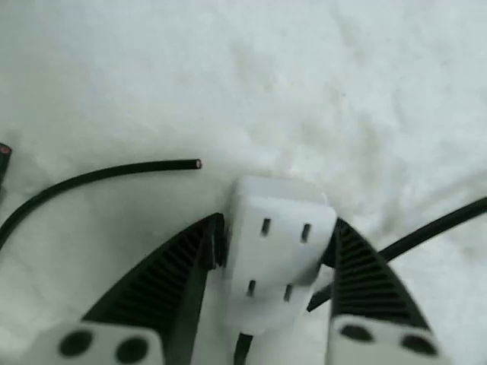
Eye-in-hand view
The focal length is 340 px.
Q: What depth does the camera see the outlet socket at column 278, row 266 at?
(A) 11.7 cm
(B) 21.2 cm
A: (A) 11.7 cm
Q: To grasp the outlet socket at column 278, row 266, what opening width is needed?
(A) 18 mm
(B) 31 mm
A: (B) 31 mm
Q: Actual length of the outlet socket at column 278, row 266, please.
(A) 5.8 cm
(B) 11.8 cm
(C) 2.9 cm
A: (A) 5.8 cm
